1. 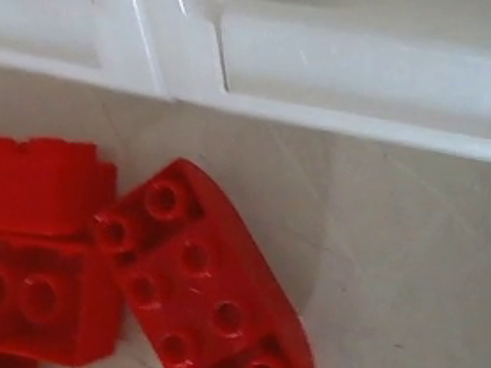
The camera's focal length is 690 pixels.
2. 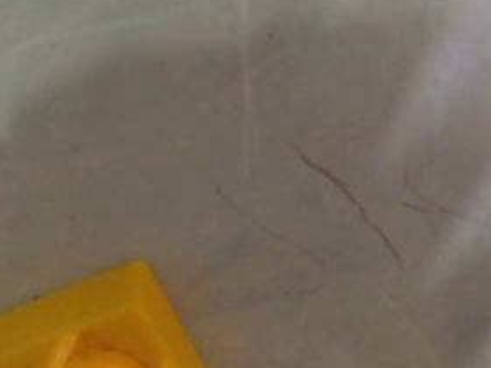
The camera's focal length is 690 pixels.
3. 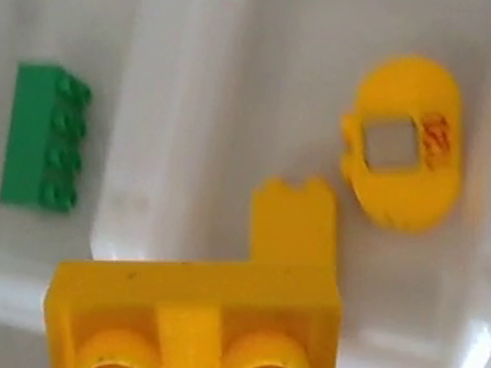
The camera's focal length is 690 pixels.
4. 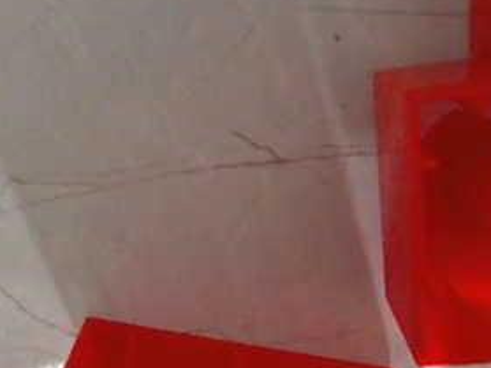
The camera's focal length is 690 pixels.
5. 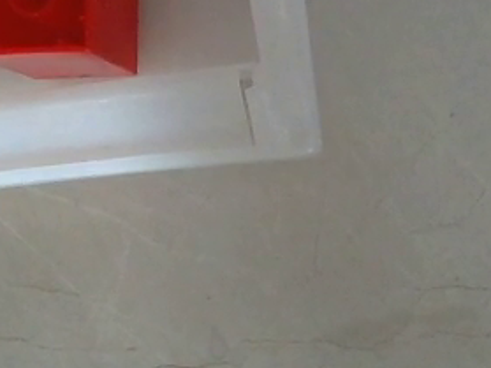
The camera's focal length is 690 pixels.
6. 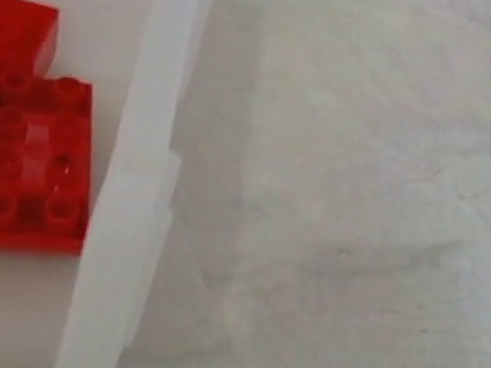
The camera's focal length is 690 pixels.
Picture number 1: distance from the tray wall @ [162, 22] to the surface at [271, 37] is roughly 0.9 inches
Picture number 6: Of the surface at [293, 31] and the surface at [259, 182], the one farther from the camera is the surface at [293, 31].
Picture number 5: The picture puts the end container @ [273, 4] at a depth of 5.3 inches.
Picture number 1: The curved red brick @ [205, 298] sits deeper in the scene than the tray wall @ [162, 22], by 0.9 inches.
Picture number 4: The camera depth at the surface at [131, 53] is 3.6 inches.
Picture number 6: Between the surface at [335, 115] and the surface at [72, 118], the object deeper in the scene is the surface at [335, 115].
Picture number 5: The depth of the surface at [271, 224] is 7.7 inches.
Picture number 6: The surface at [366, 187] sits 9.9 inches from the camera.
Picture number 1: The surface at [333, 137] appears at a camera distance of 6.9 inches.
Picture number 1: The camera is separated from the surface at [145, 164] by 7.6 inches.
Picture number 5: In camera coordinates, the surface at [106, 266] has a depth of 8.1 inches.
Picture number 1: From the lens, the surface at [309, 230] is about 7.0 inches away.
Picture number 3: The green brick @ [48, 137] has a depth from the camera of 11.5 inches.
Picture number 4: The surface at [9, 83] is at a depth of 3.6 inches.
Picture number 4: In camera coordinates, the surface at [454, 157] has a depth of 3.0 inches.
